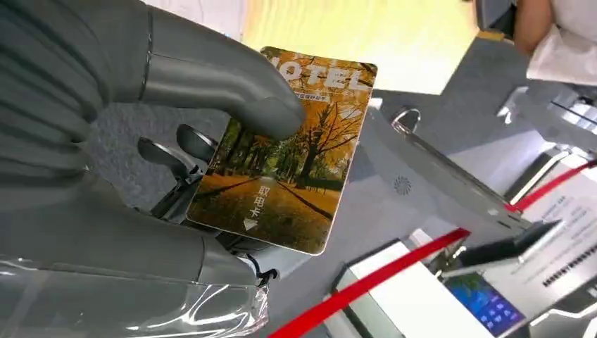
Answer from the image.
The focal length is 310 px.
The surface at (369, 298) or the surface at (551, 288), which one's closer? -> surface at (369, 298)
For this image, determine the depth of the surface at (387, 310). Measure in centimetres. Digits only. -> 300
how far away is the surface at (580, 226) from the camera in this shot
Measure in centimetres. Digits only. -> 599
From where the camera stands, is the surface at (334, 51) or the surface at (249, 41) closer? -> surface at (249, 41)
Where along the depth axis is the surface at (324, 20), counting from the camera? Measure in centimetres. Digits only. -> 34
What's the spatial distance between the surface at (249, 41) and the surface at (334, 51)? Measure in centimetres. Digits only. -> 11
